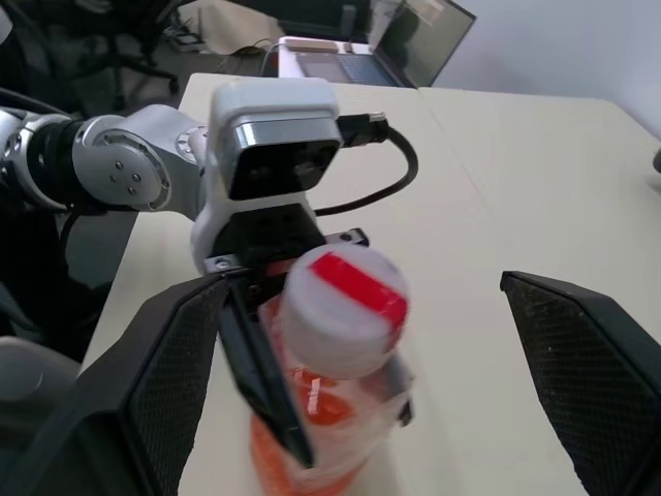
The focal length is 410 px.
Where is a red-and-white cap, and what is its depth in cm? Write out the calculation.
Location: (345, 299)
Edges: (326, 376), (359, 246)
Apparent size = sqrt((359 - 326)**2 + (376 - 246)**2) = 134 px
Real size ~ 4.1 cm
Distance from the camera = focal length * real size / apparent size = 410 * 4.1 / 134 = 12.5 cm
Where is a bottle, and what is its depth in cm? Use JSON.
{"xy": [334, 326], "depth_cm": 11.0}
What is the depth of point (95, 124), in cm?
24.5
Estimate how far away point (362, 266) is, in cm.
12.2
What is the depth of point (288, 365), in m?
0.129
